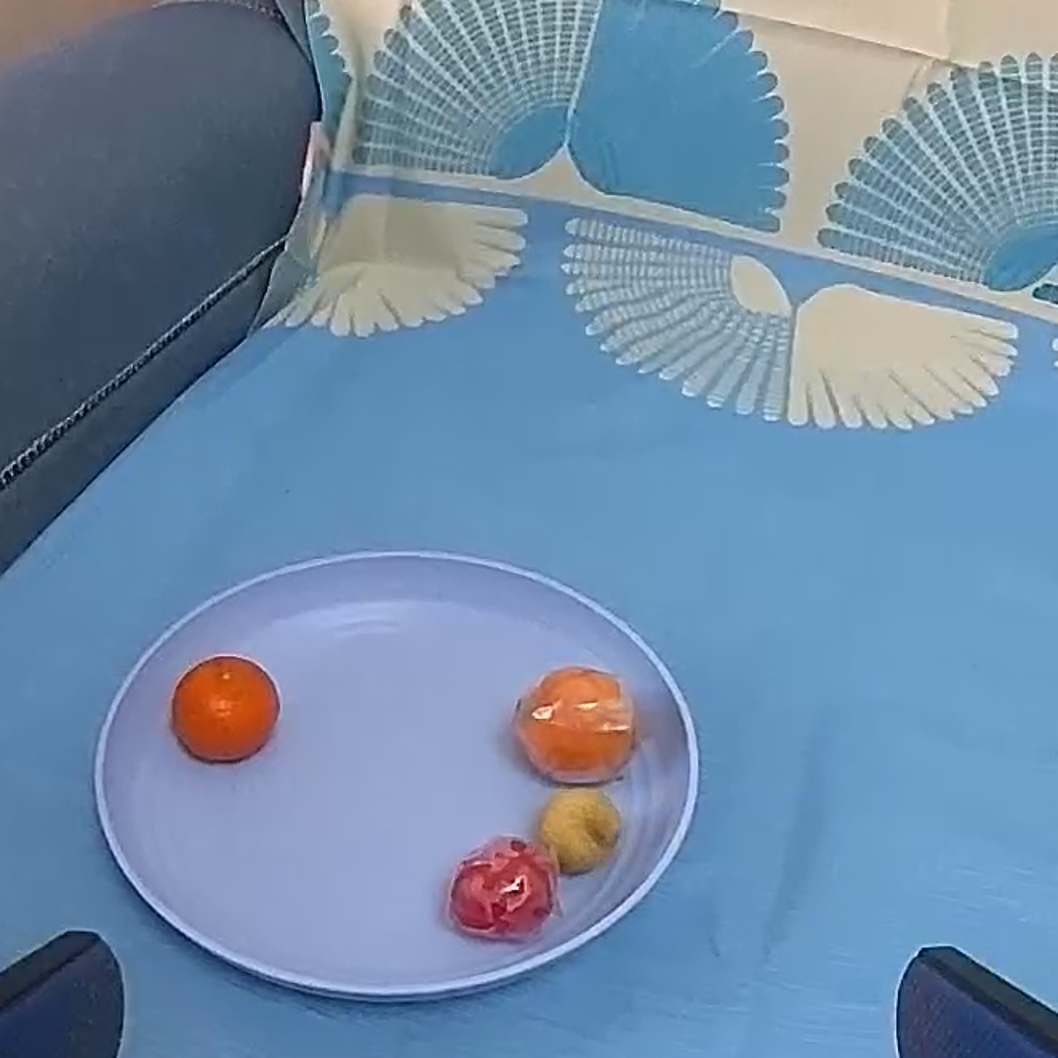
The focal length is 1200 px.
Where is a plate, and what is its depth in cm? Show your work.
Location: (312, 857)
Endpoints: (95, 776), (697, 776)
Apparent span = 697 − 95 = 602 px
True span ≈ 19.9 cm
Distance from the camera = focal length × true span / apparent span = 1200 × 19.9 / 602 = 39.7 cm
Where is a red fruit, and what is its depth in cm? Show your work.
Location: (508, 885)
Endpoints: (450, 883), (555, 892)
Apparent span = √((555 − 450)² + (892 − 883)²) = 105 px
True span ≈ 3.2 cm
Distance from the camera = focal length × true span / apparent span = 1200 × 3.2 / 105 = 36.6 cm
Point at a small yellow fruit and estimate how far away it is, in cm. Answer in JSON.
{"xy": [580, 828], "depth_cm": 37.4}
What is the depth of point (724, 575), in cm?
50.7
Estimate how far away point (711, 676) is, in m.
0.460
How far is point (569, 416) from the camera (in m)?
0.596
